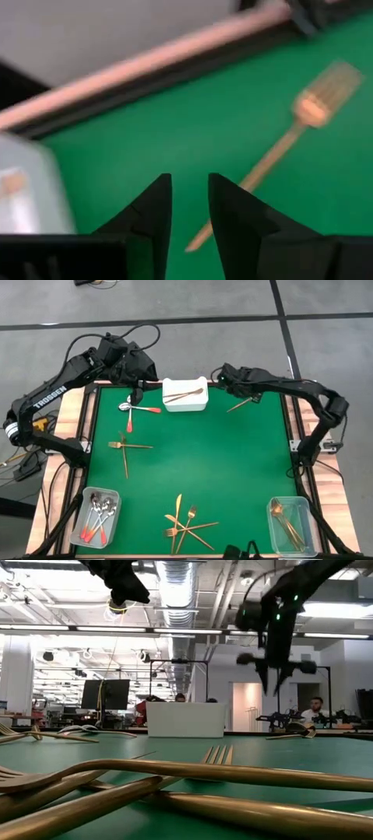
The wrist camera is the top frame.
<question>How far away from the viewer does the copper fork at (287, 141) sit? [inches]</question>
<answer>The depth is 8.3 inches.</answer>
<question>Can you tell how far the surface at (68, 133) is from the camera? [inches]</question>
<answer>Somewhere near 9.2 inches.</answer>
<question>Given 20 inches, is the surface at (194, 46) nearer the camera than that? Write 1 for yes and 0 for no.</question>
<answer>1</answer>
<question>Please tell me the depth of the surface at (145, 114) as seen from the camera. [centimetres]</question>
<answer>I'd estimate 22.7 centimetres.</answer>
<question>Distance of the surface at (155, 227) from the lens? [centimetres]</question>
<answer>The camera is 6.3 centimetres from the surface at (155, 227).</answer>
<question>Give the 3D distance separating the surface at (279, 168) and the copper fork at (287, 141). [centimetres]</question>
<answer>Approximately 2.2 centimetres.</answer>
